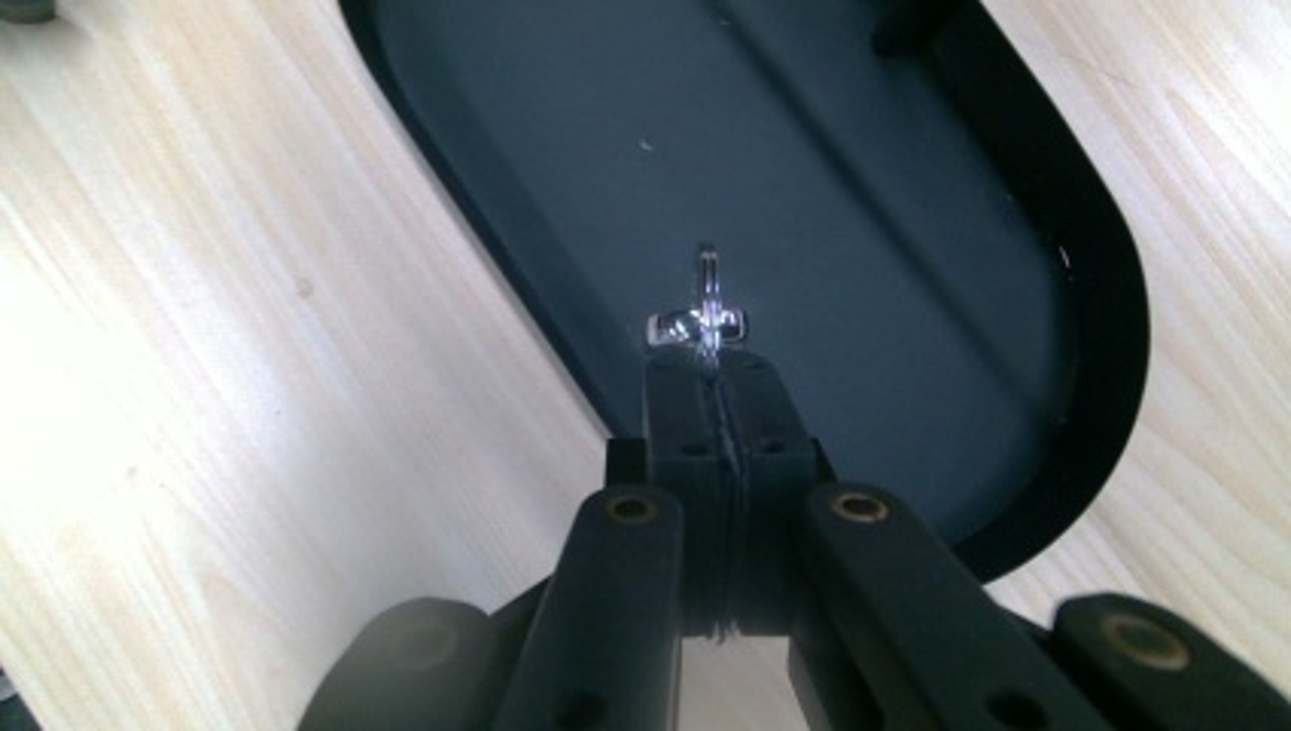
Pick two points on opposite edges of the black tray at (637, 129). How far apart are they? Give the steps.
True size ~ 16.6 cm
Opposite edges: (563, 361), (1017, 60)
Apparent size = sqrt((1017 - 563)**2 + (361 - 60)**2) = 545 px
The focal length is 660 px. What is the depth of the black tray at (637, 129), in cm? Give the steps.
Distance = focal length * true size / apparent size = 660 * 16.6 / 545 = 20.1 cm
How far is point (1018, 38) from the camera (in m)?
0.215
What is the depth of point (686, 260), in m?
0.217
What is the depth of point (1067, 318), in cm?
21.5
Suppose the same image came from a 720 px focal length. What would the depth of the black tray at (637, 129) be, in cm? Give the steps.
Distance = focal length * true size / apparent size = 720 * 16.6 / 545 = 21.9 cm
